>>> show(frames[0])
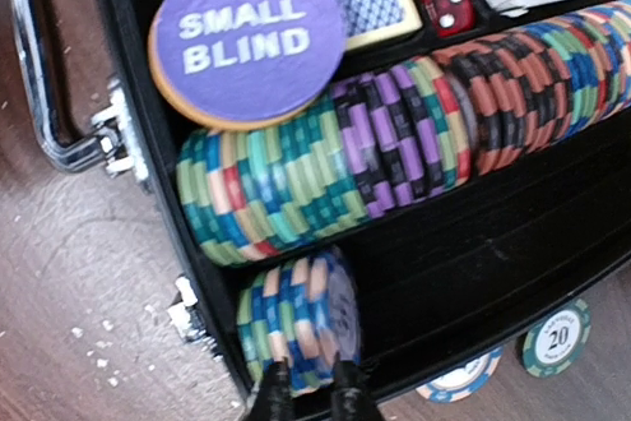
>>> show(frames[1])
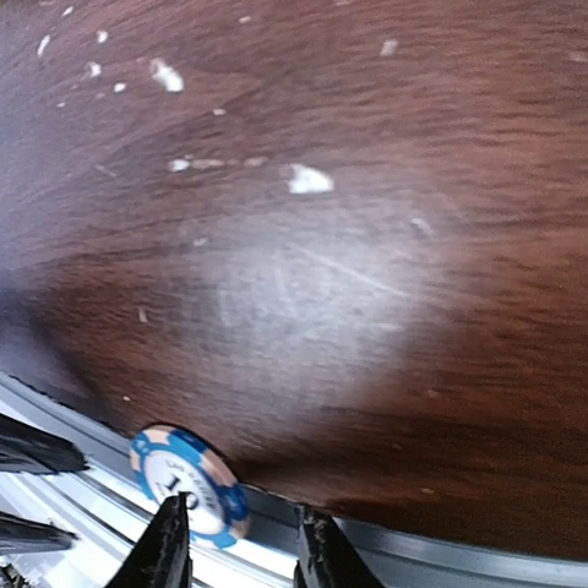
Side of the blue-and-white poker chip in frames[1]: left.
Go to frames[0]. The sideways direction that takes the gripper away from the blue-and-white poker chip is left.
